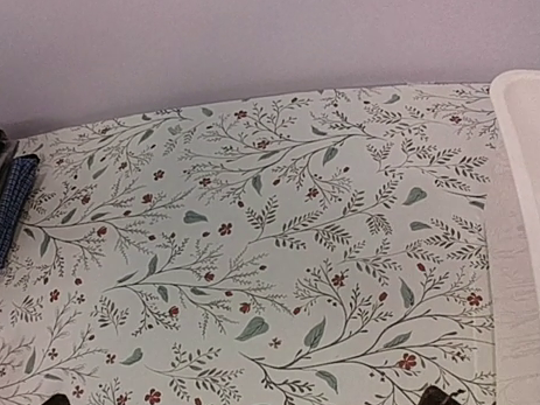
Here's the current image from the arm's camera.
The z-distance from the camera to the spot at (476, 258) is 36.7 centimeters.
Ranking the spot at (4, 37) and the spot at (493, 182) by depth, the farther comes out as the spot at (4, 37).
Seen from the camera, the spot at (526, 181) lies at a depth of 21.8 centimeters.
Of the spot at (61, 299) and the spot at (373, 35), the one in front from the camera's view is the spot at (61, 299).
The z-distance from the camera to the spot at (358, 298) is 37.0 centimeters.
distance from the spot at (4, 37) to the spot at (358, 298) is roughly 64.3 centimeters
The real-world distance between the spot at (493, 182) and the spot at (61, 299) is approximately 49.3 centimeters.
